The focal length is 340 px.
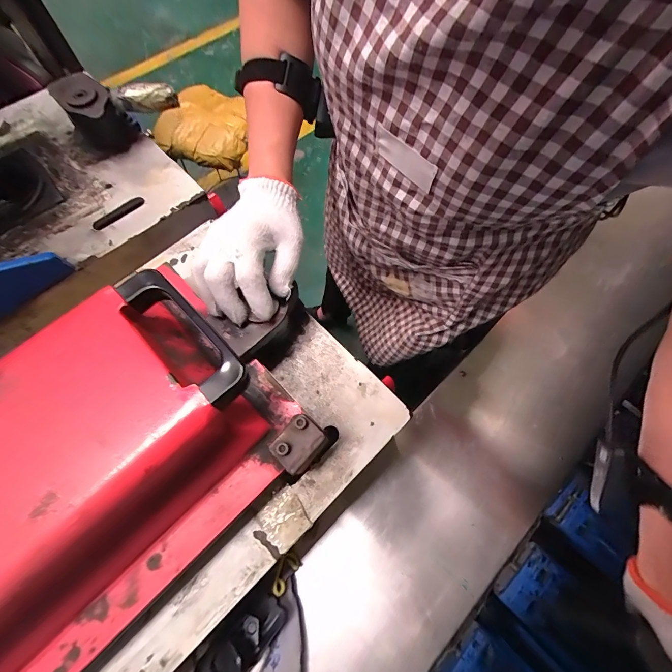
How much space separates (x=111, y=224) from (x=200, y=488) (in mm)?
421

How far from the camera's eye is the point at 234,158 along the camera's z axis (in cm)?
125.4

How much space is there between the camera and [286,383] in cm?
41.3

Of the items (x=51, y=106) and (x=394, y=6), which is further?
(x=51, y=106)

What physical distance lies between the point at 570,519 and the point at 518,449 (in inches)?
4.96

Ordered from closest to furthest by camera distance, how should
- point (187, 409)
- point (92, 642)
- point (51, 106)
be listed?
1. point (92, 642)
2. point (187, 409)
3. point (51, 106)

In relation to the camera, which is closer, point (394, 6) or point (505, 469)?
point (394, 6)

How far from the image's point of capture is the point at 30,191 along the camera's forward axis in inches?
20.94

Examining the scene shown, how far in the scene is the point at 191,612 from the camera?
32.9 centimetres

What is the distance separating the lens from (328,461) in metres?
0.38

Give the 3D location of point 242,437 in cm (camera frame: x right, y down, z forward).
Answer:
(-8.8, 9.6, 32.0)

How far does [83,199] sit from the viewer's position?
525 mm

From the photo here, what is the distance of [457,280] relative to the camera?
39.7 centimetres

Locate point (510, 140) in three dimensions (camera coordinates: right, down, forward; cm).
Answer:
(10.3, -11.6, 20.1)

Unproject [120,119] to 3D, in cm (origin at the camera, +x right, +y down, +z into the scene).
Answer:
(-34.8, -34.9, 54.6)

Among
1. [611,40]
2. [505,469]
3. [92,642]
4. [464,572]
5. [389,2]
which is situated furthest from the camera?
[505,469]

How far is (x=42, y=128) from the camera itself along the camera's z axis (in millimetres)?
589

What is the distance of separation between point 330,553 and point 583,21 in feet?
1.87

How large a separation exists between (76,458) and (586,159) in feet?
1.56

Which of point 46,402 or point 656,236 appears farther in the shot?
point 656,236

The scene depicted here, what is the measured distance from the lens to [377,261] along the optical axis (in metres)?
0.45

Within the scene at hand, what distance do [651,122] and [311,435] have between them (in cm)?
31.8

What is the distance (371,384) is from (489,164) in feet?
0.86
